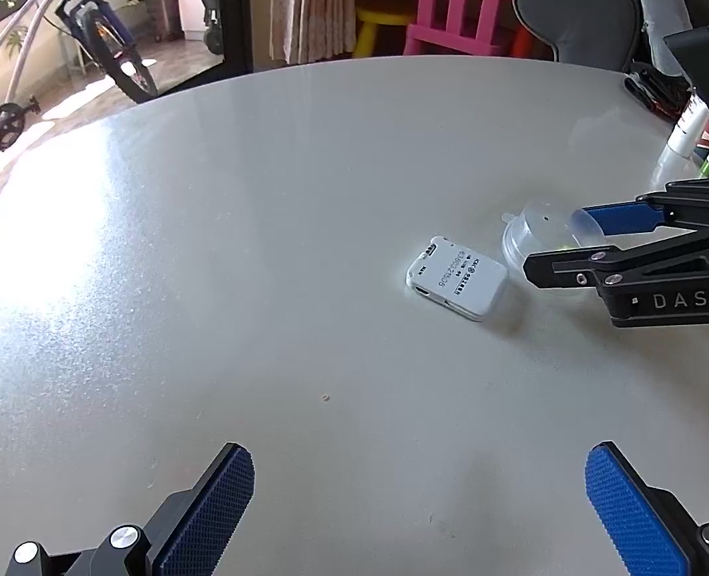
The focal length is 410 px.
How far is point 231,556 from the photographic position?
13.3cm

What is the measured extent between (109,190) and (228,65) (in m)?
1.259

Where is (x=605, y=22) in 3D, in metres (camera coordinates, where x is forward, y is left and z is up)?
(0.493, -0.392, 0.474)

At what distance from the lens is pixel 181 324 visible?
7.99 inches

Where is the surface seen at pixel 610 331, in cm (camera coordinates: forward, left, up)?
(19.4, -14.0, -2.1)

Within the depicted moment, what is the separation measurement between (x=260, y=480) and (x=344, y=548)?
0.147 ft

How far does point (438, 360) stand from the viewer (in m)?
0.186

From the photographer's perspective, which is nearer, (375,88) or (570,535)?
(570,535)

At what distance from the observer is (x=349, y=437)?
164 mm

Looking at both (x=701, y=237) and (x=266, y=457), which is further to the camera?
(x=266, y=457)

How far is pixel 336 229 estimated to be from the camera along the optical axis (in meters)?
0.242

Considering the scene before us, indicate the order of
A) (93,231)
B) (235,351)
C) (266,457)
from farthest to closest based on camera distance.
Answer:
(93,231) → (235,351) → (266,457)

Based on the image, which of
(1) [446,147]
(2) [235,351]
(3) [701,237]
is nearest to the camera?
(3) [701,237]

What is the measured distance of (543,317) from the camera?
20.0cm

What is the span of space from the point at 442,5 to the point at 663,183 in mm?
976

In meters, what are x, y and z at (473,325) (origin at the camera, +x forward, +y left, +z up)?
(0.198, -0.059, -0.018)

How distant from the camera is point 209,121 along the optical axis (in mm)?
337

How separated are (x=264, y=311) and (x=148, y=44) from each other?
2.575m

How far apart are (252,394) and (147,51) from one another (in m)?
2.467

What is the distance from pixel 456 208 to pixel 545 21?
0.596m

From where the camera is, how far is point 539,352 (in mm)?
187

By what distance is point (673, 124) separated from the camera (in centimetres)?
39.0

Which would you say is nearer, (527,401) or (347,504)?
(347,504)
